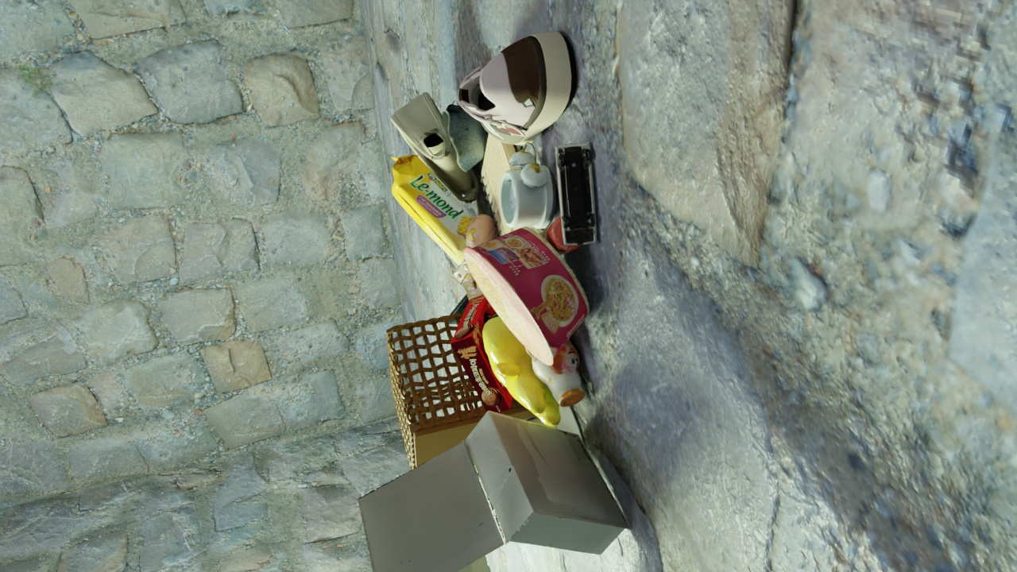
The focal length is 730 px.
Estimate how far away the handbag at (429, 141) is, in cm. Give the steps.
Endpoints: (406, 103), (476, 198)
Physical size ~ 20.9 cm
Size in the image = sqrt((476 - 406)**2 + (198 - 103)**2) = 118 px
Distance = focal length * physical size / size in the image = 730 * 20.9 / 118 = 129.3 cm
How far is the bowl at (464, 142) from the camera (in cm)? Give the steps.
Endpoints: (450, 104), (471, 169)
Physical size ~ 11.1 cm
Size in the image = sqrt((471 - 450)**2 + (169 - 104)**2) = 68 px
Distance = focal length * physical size / size in the image = 730 * 11.1 / 68 = 119.2 cm
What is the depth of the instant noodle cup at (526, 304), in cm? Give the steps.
Endpoints: (469, 247), (552, 365)
Physical size ~ 17.7 cm
Size in the image = sqrt((552 - 469)**2 + (365 - 247)**2) = 144 px
Distance = focal length * physical size / size in the image = 730 * 17.7 / 144 = 89.7 cm
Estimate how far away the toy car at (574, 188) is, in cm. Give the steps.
Endpoints: (574, 143), (580, 245)
Physical size ~ 11.2 cm
Size in the image = sqrt((580 - 574)**2 + (245 - 143)**2) = 102 px
Distance = focal length * physical size / size in the image = 730 * 11.2 / 102 = 80.2 cm
